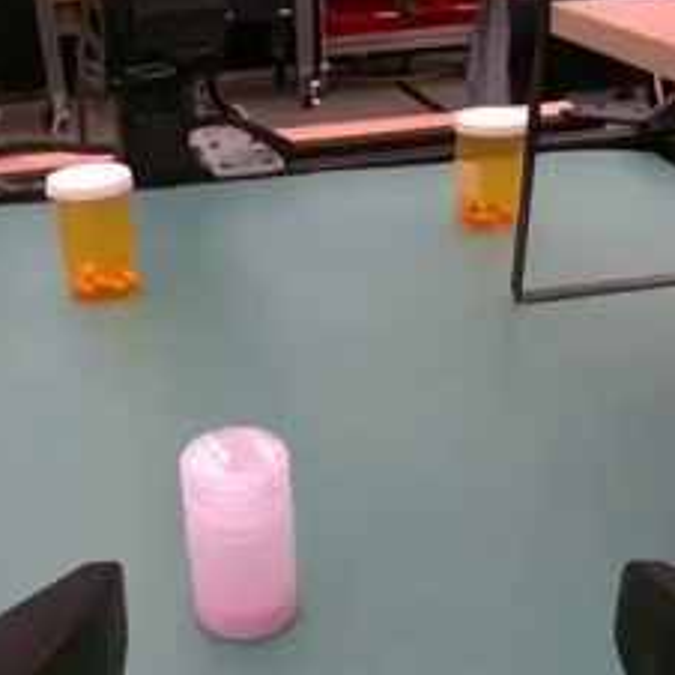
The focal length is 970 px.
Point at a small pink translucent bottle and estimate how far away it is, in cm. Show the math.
Location: (234, 461)
Edge pixels: (231, 428), (250, 636)
Apparent size = √((250 - 231)² + (636 - 428)²) = 209 px
True size ≈ 6.5 cm
Distance from the camera = focal length · true size / apparent size = 970 · 6.5 / 209 = 30.2 cm
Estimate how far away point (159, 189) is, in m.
0.68
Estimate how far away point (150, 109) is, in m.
0.64
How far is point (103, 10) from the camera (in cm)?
59.2
